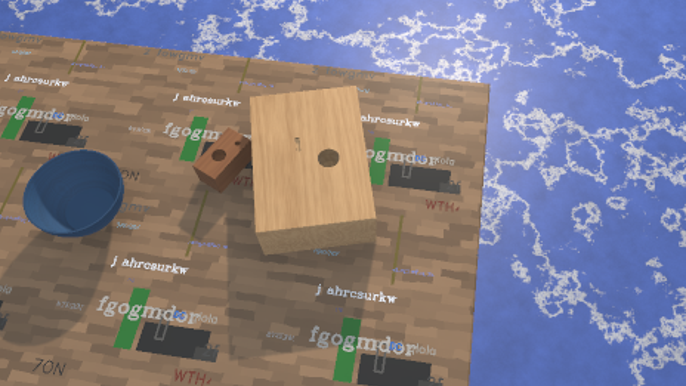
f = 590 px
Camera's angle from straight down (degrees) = 30°
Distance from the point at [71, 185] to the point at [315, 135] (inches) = 11 inches
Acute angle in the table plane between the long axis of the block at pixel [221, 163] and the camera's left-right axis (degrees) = 55°
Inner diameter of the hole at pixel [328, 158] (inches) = 1 inch
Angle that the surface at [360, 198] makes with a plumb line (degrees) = 90°
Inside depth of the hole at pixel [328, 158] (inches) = 1 inch
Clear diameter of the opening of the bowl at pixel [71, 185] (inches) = 4 inches
